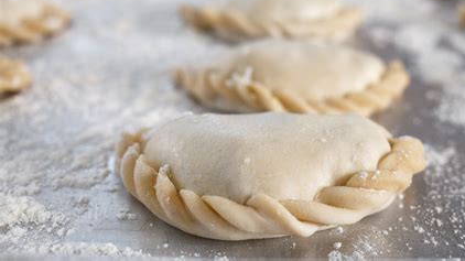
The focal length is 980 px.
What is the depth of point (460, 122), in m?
0.518
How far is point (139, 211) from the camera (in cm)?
42.0
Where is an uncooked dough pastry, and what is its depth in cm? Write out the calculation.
Location: (266, 172)
Edges: (120, 174), (424, 165)
Span in the image = √((424 − 120)² + (174 − 165)²) = 304 px
True span ≈ 12.8 cm
Depth = focal length × true span ÷ span in the image = 980 × 12.8 ÷ 304 = 41.3 cm
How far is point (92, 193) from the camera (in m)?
0.434
